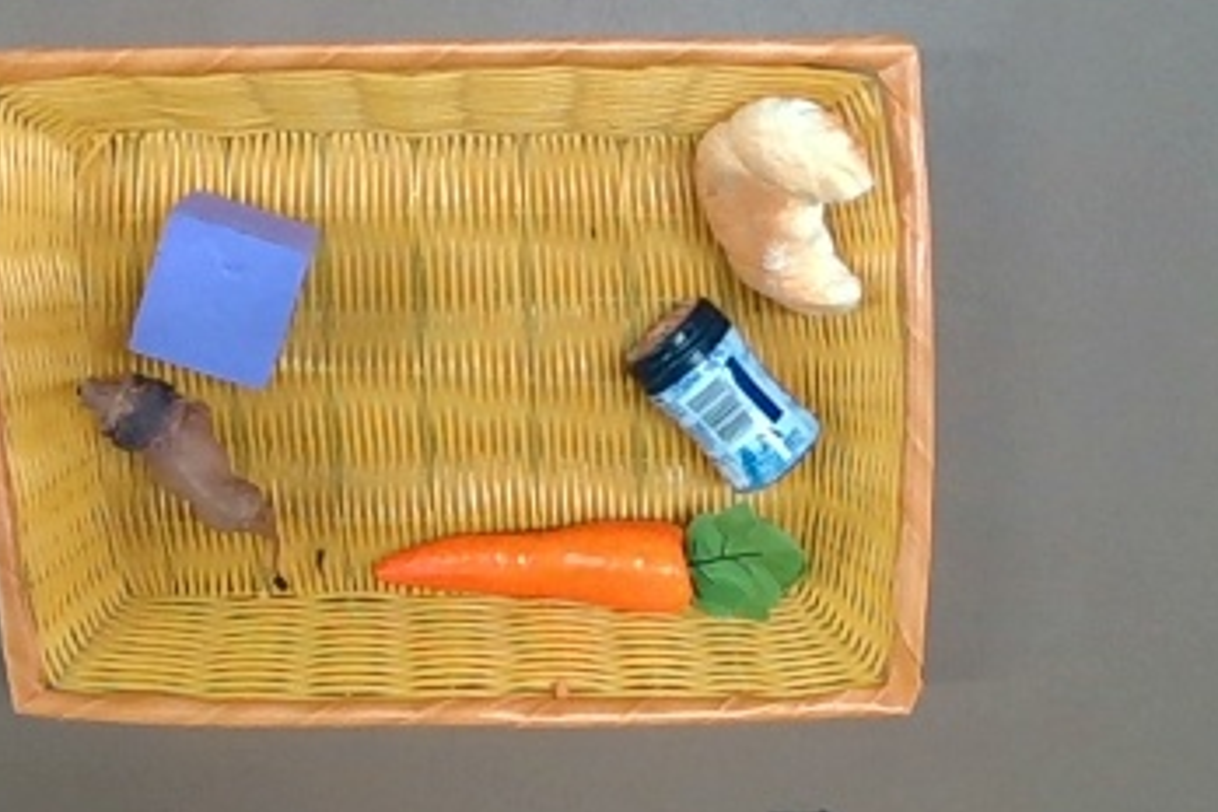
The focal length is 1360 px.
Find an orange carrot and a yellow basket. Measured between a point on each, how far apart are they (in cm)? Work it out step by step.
Orange carrot: at (614, 565), depth ~ 60.3 cm
Yellow basket: at (498, 197), depth ~ 59.8 cm
Offset across the image ~ 17.1 cm
Depth offset = 60.3 - 59.8 = 0.5 cm
Total distance = sqrt(offset across the image**2 + depth offset**2) = sqrt(17.1**2 + 0.5**2) = 17.1 cm
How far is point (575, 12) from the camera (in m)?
0.59
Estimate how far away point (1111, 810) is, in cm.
64.3
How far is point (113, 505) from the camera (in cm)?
62.2
